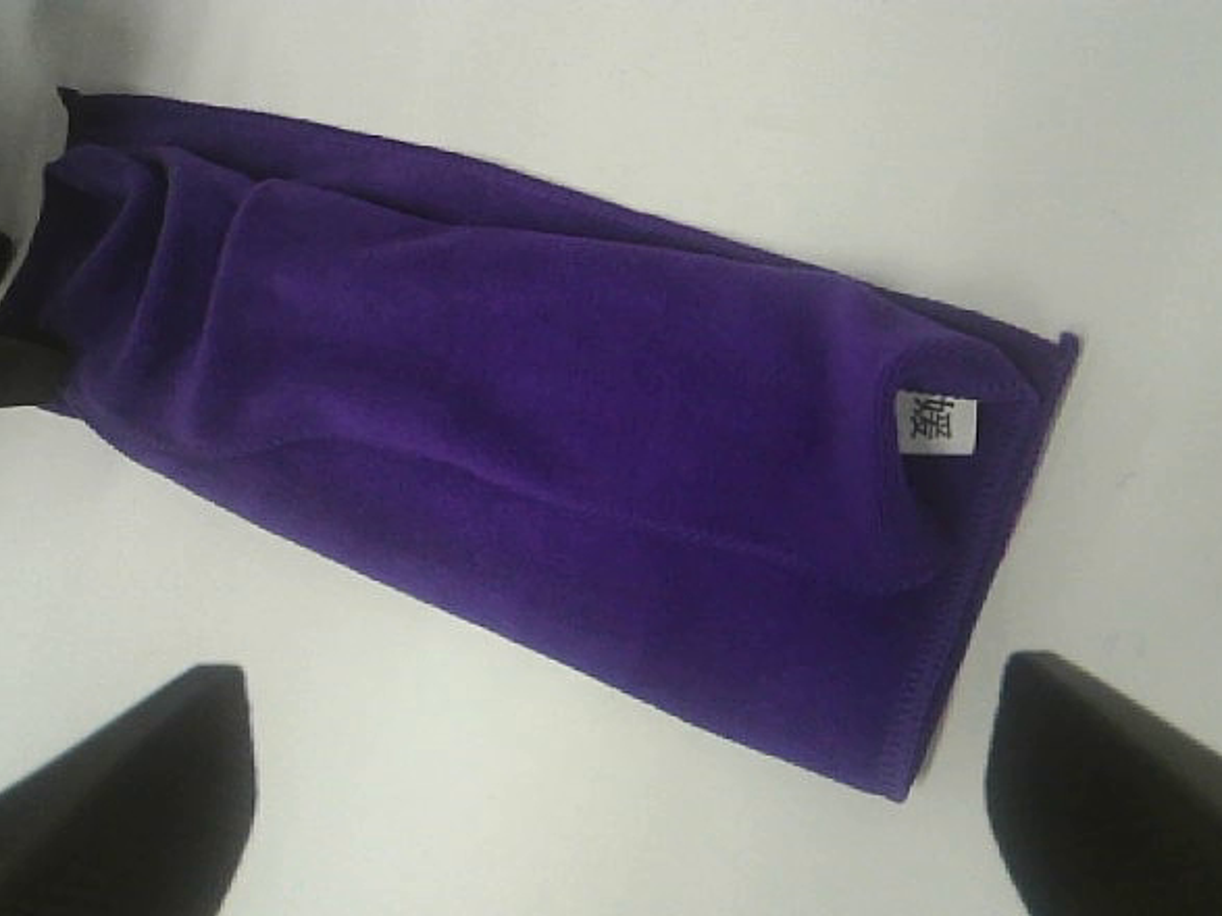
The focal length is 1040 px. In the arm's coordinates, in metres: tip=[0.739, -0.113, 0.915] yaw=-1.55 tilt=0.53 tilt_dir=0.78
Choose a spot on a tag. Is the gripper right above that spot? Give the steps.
Tag: pixel (937, 425)
Spot straight below the gripper: (825, 596)
Error right in the image ~ 0.026 m
Error up in the image ~ 0.042 m
Image right, in the arm's axes = (cos(yaw), sin(yaw)) = (cos(-1.55), sin(-1.55)) = (0.021, -1.000)
Image up, in the arm's axes = (-sin(yaw), cos(yaw)) = (1.000, 0.021)
Move = error right * image right + error up * image up = 0.026 * (0.021, -1.000) + 0.042 * (1.000, 0.021) = (0.043, -0.025) m
Target = tip + move = (0.739, -0.113) + (0.043, -0.025) = (0.782, -0.138) m
Distance to move = sqrt(0.043**2 + (-0.025)**2) = 0.050 m
Lined up (within 0.02 m)? 0.050 >= 0.02, so no
